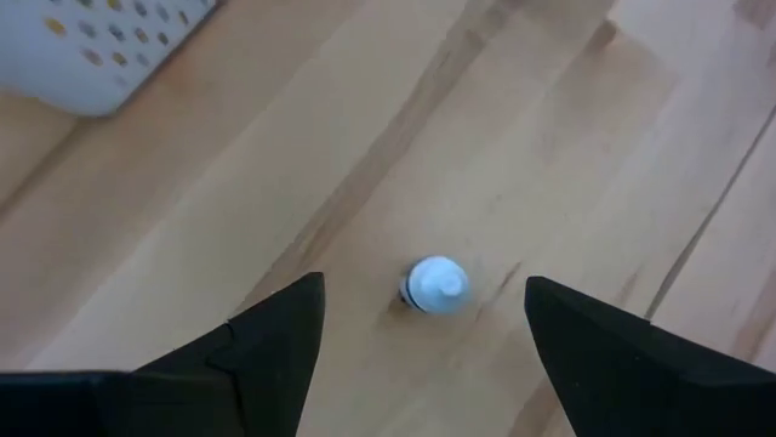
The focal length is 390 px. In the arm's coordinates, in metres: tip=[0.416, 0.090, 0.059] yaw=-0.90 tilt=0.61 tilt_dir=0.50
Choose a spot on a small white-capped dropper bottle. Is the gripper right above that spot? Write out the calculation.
Small white-capped dropper bottle: at (435, 288)
Where the gripper would land: (426, 291)
Gap right in the picture ~ 0.002 m
Gap up in the picture ~ 0.001 m
Picture right, in the arm's axes = (cos(yaw), sin(yaw)) = (cos(-0.90), sin(-0.90)) = (0.622, -0.783)
Picture up, in the arm's axes = (-sin(yaw), cos(yaw)) = (0.783, 0.622)
Move = gap right * picture right + gap up * picture up = 0.002 * (0.622, -0.783) + 0.001 * (0.783, 0.622) = (0.002, -0.001) m
New position = tip + move = (0.416, 0.090) + (0.002, -0.001) = (0.418, 0.089) m
Length of the move = sqrt(0.002**2 + (-0.001)**2) = 0.002 m
Lined up (within 0.02 m)? 0.002 < 0.02, so yes
